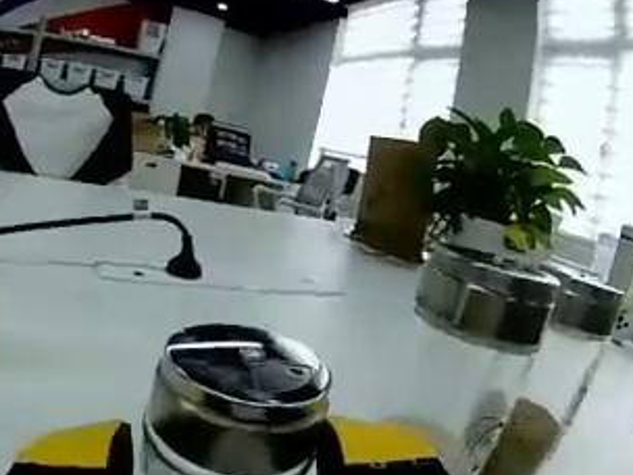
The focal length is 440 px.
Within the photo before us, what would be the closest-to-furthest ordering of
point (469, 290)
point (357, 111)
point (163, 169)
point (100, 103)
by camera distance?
point (469, 290)
point (100, 103)
point (163, 169)
point (357, 111)

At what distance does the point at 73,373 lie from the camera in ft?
0.672

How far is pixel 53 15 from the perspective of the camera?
3.903 m

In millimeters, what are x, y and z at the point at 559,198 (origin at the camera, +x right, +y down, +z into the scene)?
(521, -76, 824)

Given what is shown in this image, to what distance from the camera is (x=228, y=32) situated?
16.821 ft

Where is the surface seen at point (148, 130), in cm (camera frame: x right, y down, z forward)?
(-107.0, -70.3, 262.2)

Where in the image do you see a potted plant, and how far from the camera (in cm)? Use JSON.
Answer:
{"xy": [498, 178], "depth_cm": 81.9}

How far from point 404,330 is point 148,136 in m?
2.585

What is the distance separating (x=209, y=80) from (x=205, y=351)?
5.403m

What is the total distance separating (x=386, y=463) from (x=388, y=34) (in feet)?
13.513

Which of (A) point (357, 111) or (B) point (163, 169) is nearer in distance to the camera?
(B) point (163, 169)

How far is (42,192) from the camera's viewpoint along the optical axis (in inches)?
25.89

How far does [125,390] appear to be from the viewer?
8.24 inches

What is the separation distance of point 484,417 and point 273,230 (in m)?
0.758

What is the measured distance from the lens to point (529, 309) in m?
0.131

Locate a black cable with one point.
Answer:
[59,226]

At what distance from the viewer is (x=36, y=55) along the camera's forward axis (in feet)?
12.141

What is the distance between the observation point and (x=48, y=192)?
67.3 centimetres

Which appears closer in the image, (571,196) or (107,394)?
(107,394)
